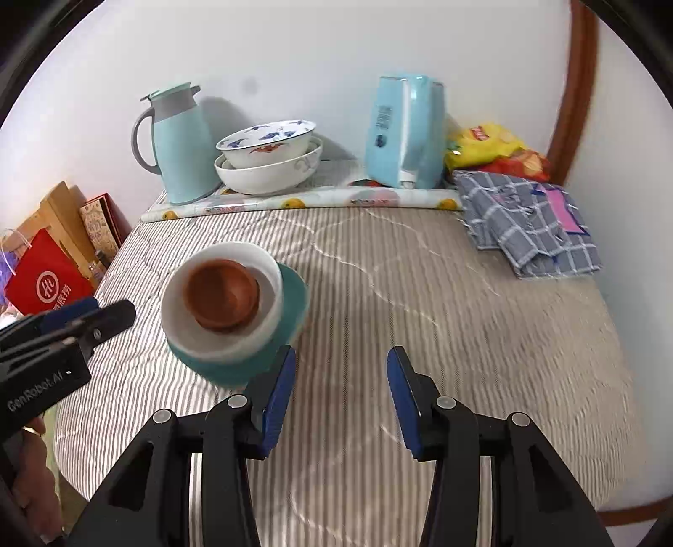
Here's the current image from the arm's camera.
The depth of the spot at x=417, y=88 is 259 millimeters.
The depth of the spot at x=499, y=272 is 313 millimeters.
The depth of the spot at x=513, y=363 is 233 millimeters.
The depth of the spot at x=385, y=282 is 306 millimeters.
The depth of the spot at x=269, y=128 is 443 millimeters.
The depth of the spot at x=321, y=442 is 199 millimeters.
